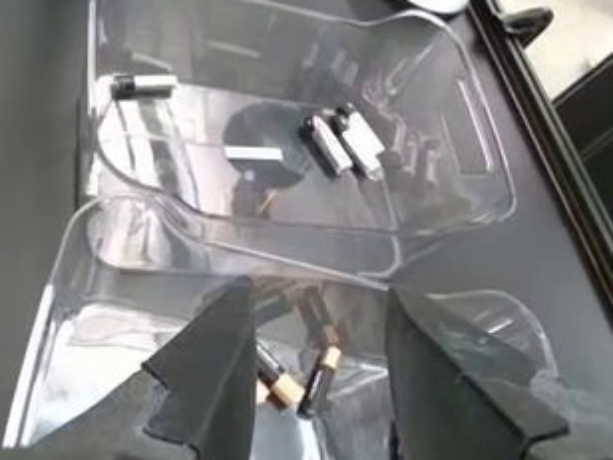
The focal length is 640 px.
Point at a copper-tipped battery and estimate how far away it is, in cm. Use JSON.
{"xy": [329, 361], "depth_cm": 37.9}
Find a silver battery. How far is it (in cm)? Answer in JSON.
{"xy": [323, 136], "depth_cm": 47.6}
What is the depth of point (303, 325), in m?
0.382
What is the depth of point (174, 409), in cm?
6.4
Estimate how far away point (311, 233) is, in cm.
42.1
